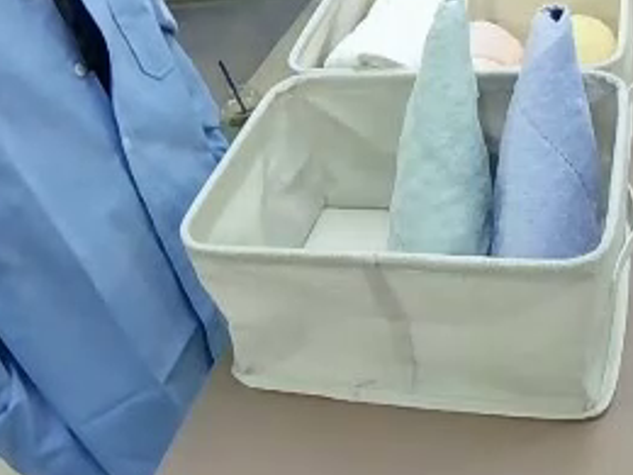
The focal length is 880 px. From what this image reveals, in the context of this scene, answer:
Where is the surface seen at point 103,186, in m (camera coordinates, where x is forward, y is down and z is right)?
(0.591, -0.035, -0.145)

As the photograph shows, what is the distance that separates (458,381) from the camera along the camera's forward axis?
22.45 inches

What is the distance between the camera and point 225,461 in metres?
0.596

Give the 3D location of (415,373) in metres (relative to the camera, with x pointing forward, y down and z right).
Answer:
(0.578, 0.090, 0.065)

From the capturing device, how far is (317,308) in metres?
0.566

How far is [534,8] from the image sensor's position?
839mm

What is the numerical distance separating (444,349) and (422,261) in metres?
0.077

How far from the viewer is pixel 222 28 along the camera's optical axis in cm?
239.2

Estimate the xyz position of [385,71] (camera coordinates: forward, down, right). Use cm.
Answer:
(68.6, -13.0, 5.4)

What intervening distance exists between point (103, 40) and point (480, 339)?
0.322 meters

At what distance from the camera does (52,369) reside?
23.73 inches

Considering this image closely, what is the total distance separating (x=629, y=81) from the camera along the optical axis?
2.197 feet

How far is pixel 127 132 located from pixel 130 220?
62 millimetres

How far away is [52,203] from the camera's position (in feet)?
1.809

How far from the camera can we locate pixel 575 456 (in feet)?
1.770

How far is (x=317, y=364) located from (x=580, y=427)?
0.184 meters

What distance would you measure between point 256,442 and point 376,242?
21.4 cm

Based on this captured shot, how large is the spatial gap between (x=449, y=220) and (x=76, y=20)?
0.959 feet
